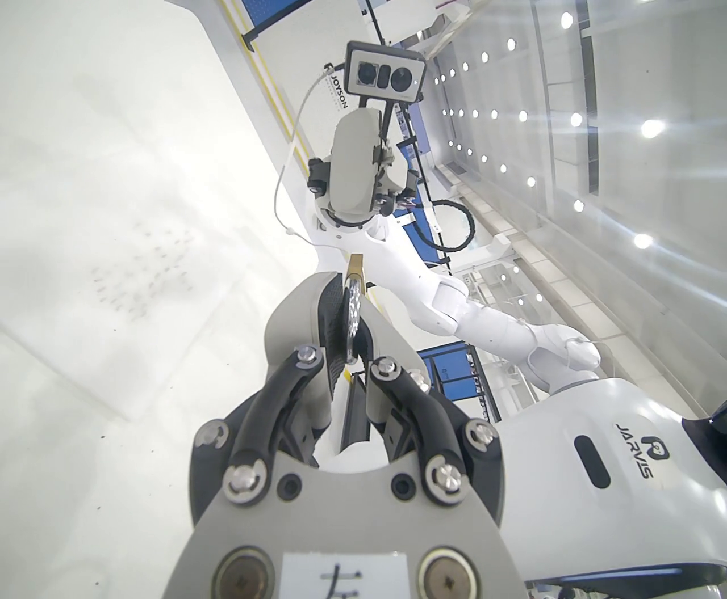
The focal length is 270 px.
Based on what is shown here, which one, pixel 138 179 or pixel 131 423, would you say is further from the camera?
pixel 138 179

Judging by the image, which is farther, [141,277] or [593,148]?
[593,148]

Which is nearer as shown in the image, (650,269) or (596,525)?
(596,525)

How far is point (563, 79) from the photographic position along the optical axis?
368.4 cm

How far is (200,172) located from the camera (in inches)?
15.87

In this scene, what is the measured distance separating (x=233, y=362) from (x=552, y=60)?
19.332 ft

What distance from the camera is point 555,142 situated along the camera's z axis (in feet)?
14.07

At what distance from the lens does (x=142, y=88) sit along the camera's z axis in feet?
1.07

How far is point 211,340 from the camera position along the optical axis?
0.35 m

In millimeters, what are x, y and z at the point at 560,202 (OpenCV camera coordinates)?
(3671, -1763, 4649)

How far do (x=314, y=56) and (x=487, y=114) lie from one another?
4.63 m

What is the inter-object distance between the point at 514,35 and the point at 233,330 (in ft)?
21.20

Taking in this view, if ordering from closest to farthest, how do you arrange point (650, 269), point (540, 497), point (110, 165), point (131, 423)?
point (131, 423) → point (110, 165) → point (540, 497) → point (650, 269)

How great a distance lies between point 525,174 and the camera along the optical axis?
5.19 meters

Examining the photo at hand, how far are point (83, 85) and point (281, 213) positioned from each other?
0.41 meters

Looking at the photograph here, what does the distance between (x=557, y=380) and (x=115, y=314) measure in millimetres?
729

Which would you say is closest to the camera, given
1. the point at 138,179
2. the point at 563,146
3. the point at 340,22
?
the point at 138,179

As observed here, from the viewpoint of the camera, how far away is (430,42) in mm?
5548

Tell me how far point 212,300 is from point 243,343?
0.08m

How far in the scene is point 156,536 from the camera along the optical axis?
22.3 cm

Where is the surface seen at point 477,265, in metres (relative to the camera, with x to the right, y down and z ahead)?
(2.647, -0.776, 5.758)

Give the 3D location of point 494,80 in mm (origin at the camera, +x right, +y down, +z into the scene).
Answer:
(2697, -4255, 4944)

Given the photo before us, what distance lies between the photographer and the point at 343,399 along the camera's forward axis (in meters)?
2.43
